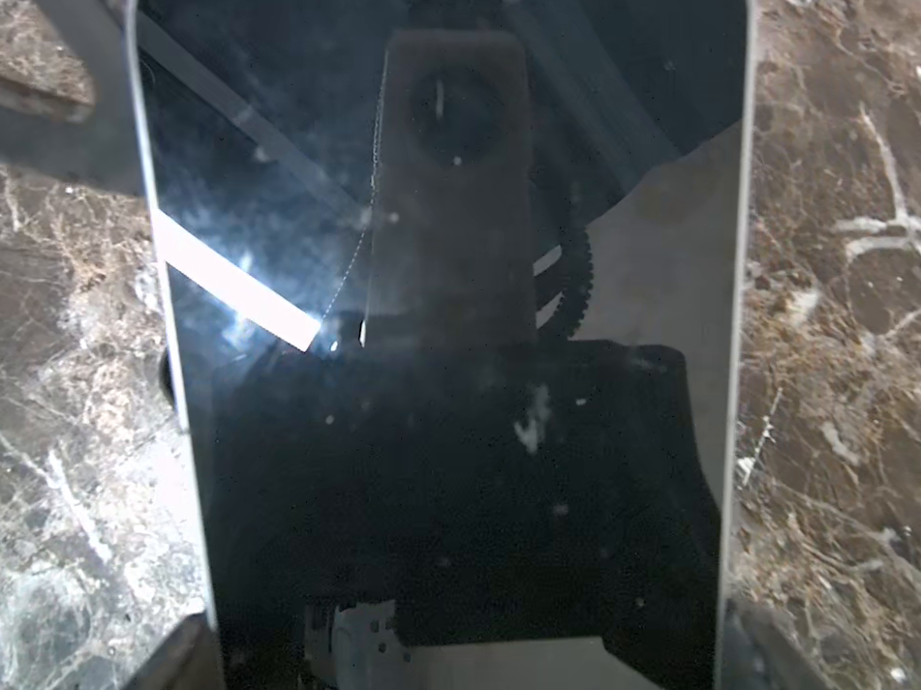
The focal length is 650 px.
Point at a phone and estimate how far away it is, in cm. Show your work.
Position in the image: (446, 97)
Edge pixels: (173, 384), (735, 377)
Size in pixels = √((735 - 173)² + (384 - 377)²) = 562 px
Real size ≈ 7.0 cm
Distance = focal length × real size / size in pixels = 650 × 7.0 / 562 = 8.1 cm
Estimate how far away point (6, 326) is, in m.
0.270
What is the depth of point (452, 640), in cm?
8.8
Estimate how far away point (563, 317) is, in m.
0.080
